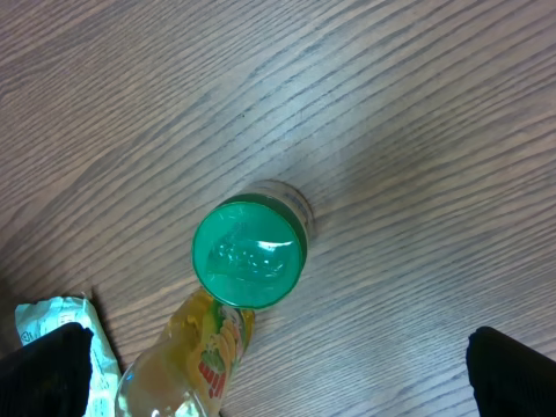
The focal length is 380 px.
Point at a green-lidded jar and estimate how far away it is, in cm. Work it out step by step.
Pixel: (251, 236)
Endpoints: (196, 232), (306, 254)
Size in pixels = √((306 - 196)² + (254 - 232)²) = 112 px
True size ≈ 6.4 cm
Distance = focal length × true size / size in pixels = 380 × 6.4 / 112 = 21.7 cm
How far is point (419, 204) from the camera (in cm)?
27.7
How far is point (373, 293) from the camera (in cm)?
29.6
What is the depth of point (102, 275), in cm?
32.3
